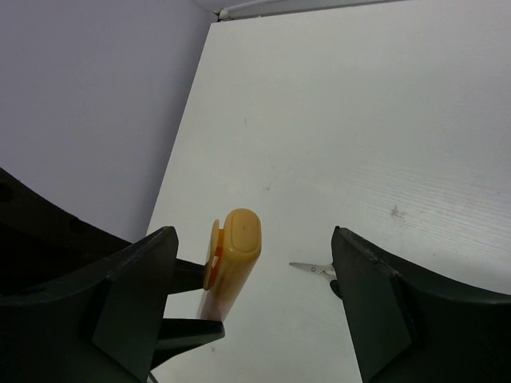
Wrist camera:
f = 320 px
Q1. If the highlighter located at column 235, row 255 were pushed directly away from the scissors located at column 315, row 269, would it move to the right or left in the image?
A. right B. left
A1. B. left

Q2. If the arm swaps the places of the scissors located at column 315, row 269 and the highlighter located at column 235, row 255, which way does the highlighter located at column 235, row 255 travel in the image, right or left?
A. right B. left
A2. A. right

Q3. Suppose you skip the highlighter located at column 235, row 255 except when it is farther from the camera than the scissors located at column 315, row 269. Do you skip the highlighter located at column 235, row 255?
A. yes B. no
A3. A. yes

